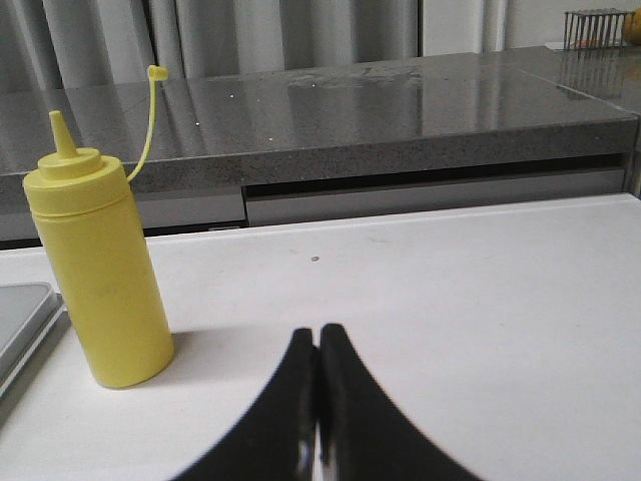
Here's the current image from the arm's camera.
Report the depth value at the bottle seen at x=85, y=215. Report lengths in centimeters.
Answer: It's about 30.9 cm away.
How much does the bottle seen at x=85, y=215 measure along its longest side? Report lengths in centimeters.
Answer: That's around 19.9 cm.
